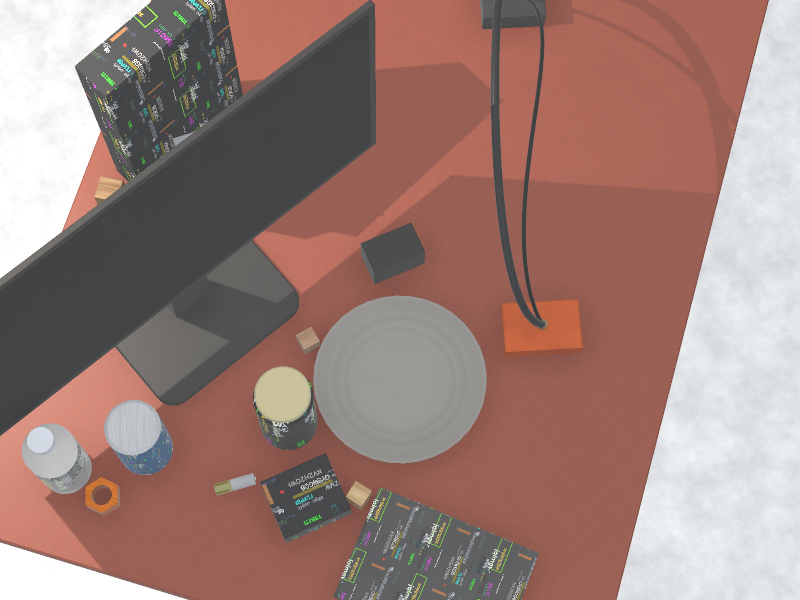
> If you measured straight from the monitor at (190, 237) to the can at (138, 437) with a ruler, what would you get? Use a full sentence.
A straight line from the monitor at (190, 237) to the can at (138, 437) would be 24 centimetres long.
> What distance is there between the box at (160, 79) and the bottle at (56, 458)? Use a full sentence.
Measured point to point, the box at (160, 79) and the bottle at (56, 458) are 45 centimetres apart.
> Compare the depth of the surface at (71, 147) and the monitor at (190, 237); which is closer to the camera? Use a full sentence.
Between the monitor at (190, 237) and the surface at (71, 147), the nearer to the camera turns out to be the monitor at (190, 237).
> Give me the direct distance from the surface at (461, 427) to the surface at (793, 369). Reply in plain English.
Straight-line distance, the surface at (461, 427) to the surface at (793, 369): 114 centimetres.
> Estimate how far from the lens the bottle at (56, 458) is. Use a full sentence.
The bottle at (56, 458) has a depth from the camera of 186 centimetres.
